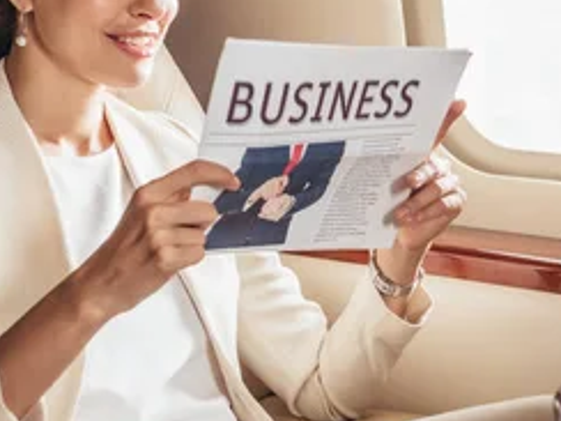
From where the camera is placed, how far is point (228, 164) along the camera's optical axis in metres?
1.45

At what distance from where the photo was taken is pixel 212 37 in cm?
275

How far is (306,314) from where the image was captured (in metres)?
2.08

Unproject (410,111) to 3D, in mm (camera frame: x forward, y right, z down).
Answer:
(1560, 126, -96)

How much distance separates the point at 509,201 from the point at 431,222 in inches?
25.3

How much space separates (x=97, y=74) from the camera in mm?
1866

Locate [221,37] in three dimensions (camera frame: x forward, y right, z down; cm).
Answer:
(274, -10, -29)

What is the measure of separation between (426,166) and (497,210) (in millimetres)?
739

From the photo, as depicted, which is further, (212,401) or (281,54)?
(212,401)

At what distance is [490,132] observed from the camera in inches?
101

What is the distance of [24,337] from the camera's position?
1.55 m

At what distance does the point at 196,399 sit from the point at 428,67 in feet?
1.86

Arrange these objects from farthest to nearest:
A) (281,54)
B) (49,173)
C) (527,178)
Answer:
1. (527,178)
2. (49,173)
3. (281,54)

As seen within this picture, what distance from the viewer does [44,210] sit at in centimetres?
181

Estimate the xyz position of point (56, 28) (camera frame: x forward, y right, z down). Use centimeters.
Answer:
(186, -25, -21)

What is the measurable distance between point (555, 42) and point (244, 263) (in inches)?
28.9

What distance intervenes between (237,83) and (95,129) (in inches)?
23.2

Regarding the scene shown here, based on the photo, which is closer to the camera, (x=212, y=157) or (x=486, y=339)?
(x=212, y=157)

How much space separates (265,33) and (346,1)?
0.63 feet

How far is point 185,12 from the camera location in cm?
277

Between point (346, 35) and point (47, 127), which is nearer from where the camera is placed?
point (47, 127)

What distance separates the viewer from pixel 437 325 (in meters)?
2.21

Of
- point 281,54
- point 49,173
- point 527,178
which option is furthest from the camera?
point 527,178
